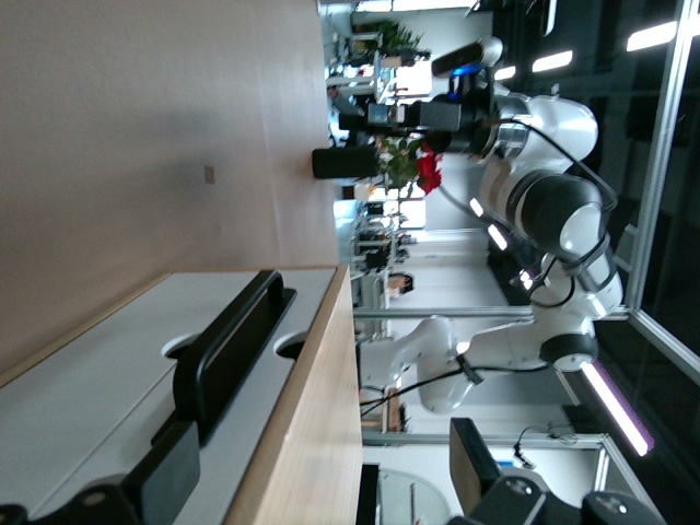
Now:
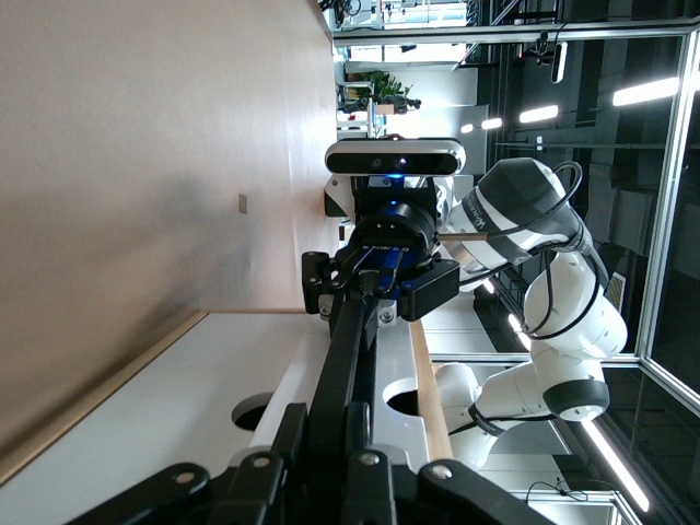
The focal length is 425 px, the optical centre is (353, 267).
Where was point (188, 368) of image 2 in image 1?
[142, 315]
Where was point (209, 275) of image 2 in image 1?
[174, 240]
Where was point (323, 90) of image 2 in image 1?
[307, 53]
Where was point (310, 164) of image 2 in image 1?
[292, 130]
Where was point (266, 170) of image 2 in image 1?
[236, 141]
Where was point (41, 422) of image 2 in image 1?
[22, 354]
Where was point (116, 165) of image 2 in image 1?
[71, 154]
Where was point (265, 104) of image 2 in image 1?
[231, 78]
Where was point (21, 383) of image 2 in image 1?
[2, 325]
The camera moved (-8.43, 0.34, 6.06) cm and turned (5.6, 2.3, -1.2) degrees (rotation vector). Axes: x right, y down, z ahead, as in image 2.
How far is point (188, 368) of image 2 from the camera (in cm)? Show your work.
Match in image 1: (142, 315)
Lens distortion: small
Without the rotation = (142, 315) rotated by (-5.6, -2.3, 1.2) degrees = (115, 354)
Parallax in x = 115 - 188 = -73 px
Pixels from centre = 115 - 353 = -238 px
Depth = (focal length · move right - pixels from centre · move ahead) / parallax = (425 · (-8.43) - (-238) · 6.06) / (-73) = (-3582.75 - (-1442.28)) / (-73) = -2140.47 / (-73) = 29.3 cm
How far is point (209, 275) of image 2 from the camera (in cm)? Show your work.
Match in image 1: (174, 240)
Lens distortion: small
Without the rotation = (174, 240) rotated by (-5.6, -2.3, 1.2) degrees = (154, 277)
Parallax in x = 154 - 209 = -55 px
Pixels from centre = 154 - 353 = -199 px
Depth = (focal length · move right - pixels from centre · move ahead) / parallax = (425 · (-8.43) - (-199) · 6.06) / (-55) = (-3582.75 - (-1205.94)) / (-55) = -2376.81 / (-55) = 43.2 cm
